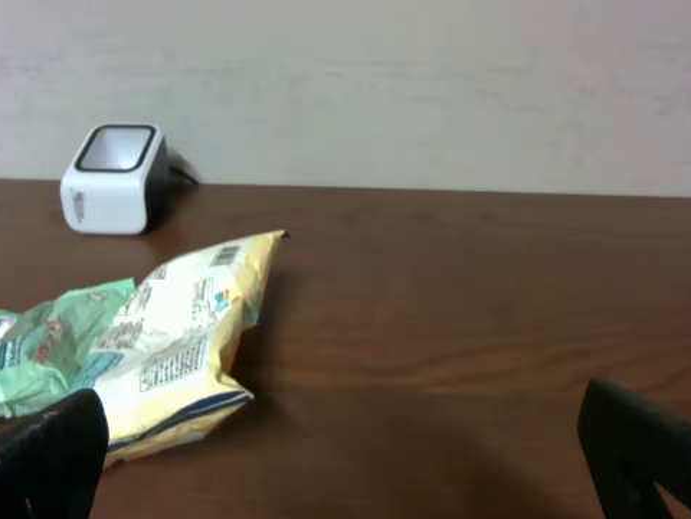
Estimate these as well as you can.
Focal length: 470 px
- Of the gripper's left or right sides in the wrist camera view, which one has the green pouch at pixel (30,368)?
- Left.
- Which half of the photo would you search to find the green pouch, right or left?
- Left.
